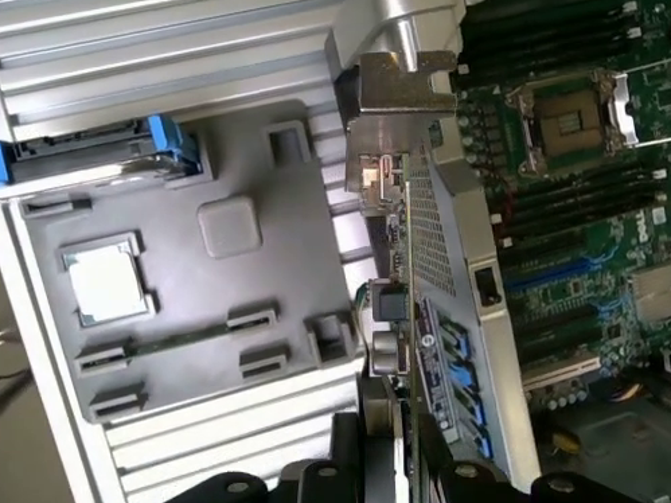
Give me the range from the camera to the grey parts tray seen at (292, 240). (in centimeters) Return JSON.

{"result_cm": 41.6}

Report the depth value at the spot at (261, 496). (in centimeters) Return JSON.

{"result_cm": 10.0}

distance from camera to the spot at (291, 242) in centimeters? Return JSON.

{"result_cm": 41.6}

